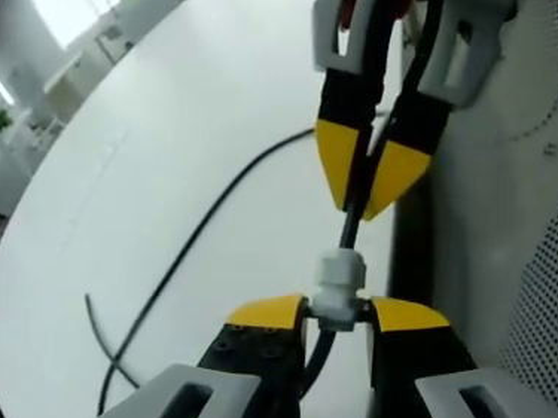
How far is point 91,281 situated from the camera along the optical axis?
410 millimetres

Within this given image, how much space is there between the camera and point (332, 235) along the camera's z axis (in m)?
0.29

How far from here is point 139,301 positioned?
0.35 metres

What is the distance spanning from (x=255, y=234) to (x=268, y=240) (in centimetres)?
1.9

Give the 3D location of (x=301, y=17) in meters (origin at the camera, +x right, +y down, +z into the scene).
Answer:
(0.037, -0.422, 0.603)

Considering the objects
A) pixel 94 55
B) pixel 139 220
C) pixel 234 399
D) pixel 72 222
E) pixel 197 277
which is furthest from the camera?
pixel 94 55

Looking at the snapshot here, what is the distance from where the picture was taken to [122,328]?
0.34 m

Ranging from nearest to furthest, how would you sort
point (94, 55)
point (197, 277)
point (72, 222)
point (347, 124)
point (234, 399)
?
point (234, 399) → point (347, 124) → point (197, 277) → point (72, 222) → point (94, 55)

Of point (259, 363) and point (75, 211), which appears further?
point (75, 211)

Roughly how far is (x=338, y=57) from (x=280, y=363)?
11.4 cm

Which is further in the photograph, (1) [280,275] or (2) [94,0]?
(2) [94,0]

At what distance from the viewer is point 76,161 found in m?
0.71

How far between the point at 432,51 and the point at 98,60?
367.2cm

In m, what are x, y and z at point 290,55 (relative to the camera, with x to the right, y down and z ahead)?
(0.015, -0.269, 0.508)

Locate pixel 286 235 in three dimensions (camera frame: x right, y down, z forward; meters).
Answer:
(0.007, 0.026, 0.308)

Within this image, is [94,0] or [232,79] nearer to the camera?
[232,79]

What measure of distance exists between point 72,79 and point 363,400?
355.6cm

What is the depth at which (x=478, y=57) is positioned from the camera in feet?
0.28

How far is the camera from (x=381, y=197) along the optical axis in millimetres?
135

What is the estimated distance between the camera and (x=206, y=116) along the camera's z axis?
1.662ft

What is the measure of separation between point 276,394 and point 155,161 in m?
0.50

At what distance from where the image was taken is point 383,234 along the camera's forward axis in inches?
10.34

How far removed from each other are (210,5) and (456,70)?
4.222 ft
